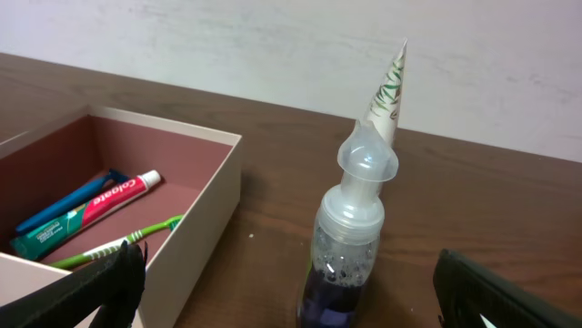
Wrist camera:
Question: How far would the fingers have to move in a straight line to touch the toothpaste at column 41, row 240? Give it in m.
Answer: 0.290 m.

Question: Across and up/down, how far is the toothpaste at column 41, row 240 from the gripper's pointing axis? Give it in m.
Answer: Left by 0.229 m; down by 0.107 m.

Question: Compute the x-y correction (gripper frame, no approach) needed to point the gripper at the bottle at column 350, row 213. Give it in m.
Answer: Right by 0.036 m; down by 0.028 m.

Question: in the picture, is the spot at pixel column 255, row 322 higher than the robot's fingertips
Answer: No.

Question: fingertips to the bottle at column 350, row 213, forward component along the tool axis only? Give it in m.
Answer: 0.074 m.

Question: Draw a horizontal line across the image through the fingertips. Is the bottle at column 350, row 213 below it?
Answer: No.

